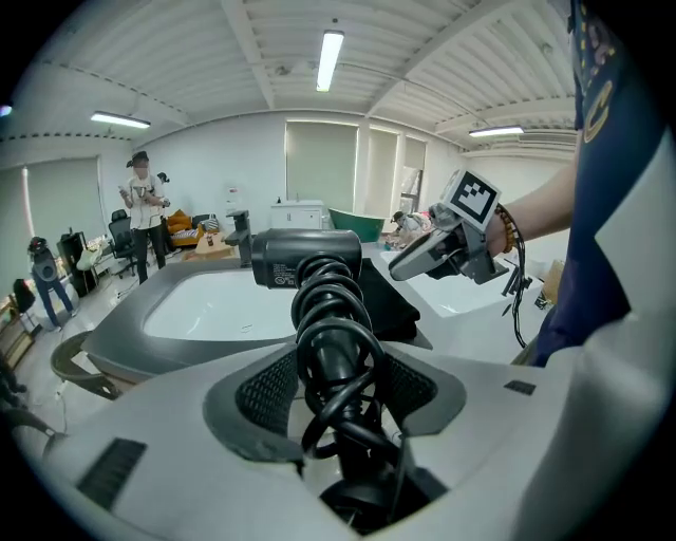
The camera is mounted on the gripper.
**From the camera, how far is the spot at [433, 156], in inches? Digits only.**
131.8

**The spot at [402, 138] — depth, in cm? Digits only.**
311.0

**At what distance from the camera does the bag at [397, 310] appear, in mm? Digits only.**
315

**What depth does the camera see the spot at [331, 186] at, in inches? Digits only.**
135.0

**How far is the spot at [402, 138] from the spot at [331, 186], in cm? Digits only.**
220.1

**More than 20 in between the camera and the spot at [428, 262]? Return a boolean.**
False

